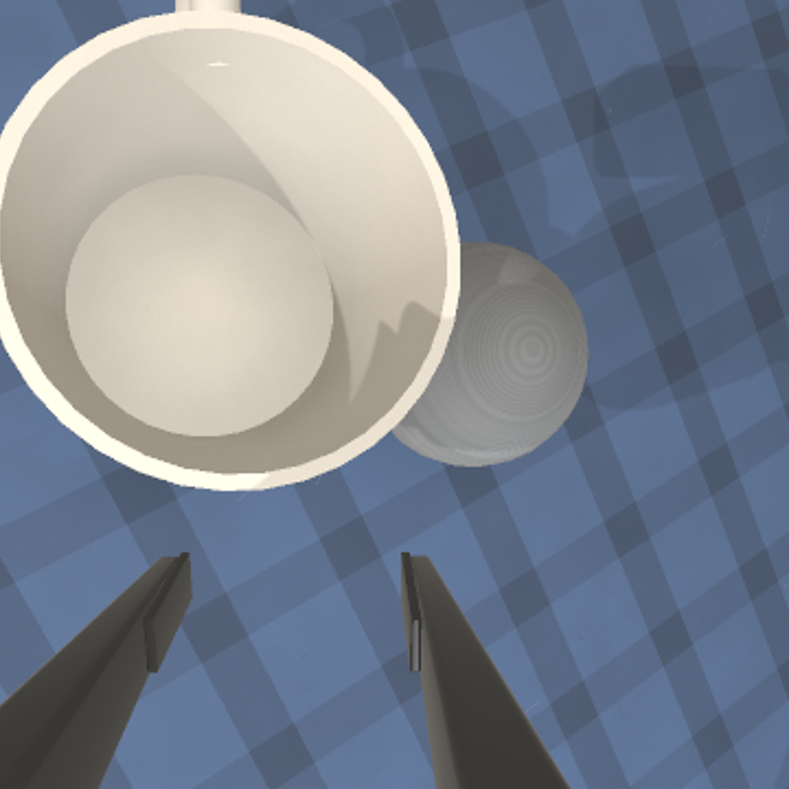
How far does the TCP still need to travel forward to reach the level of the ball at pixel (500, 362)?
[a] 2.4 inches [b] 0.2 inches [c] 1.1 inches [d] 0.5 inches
[a] 2.4 inches
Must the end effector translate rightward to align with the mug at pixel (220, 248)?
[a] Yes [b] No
[b] No
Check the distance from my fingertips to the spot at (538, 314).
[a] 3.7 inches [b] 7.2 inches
[a] 3.7 inches
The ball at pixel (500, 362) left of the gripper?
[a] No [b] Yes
[a] No
